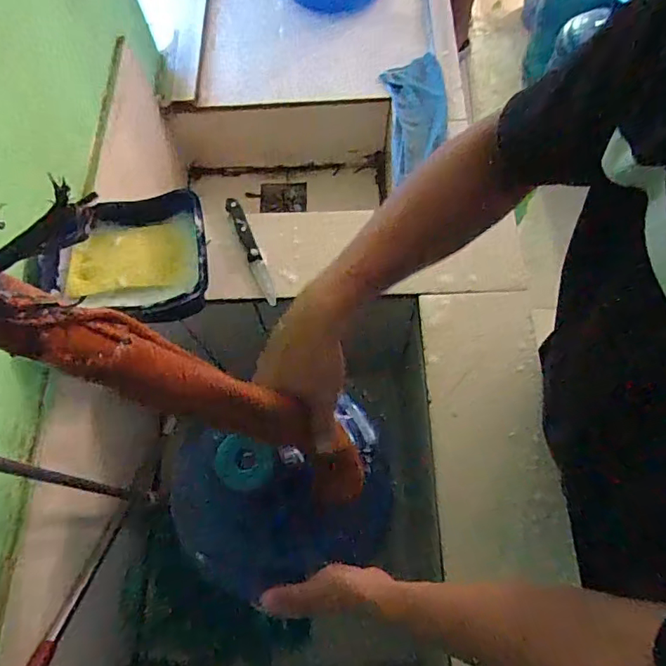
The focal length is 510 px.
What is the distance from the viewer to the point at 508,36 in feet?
6.759

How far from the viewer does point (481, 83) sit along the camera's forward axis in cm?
202.6

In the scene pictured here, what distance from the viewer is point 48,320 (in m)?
0.227

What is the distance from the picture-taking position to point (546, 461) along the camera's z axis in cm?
57.3

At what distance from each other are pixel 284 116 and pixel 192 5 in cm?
63.0

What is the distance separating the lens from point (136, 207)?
63.5cm

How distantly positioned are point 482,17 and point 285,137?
146.3 centimetres

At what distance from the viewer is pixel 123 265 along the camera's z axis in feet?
2.074

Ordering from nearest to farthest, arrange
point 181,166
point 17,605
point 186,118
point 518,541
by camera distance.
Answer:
point 518,541
point 17,605
point 186,118
point 181,166

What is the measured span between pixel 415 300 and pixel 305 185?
2.196 ft

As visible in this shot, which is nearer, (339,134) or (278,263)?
(278,263)

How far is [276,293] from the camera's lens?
2.212 feet

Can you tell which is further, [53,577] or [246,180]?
[246,180]

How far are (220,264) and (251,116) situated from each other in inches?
19.92

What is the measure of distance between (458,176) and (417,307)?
0.806ft

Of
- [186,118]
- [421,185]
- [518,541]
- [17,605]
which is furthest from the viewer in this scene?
[186,118]

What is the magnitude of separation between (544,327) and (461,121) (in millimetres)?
509

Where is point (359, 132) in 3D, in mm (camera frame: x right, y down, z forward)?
(59, -447, 1129)

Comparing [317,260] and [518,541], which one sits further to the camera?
[317,260]

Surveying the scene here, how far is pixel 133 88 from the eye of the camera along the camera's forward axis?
3.322 ft

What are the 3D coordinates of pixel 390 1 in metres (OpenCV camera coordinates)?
(0.203, -1.160, 1.773)

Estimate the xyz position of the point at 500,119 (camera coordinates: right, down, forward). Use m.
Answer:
(0.136, -0.174, 0.411)

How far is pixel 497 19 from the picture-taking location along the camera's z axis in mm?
2071
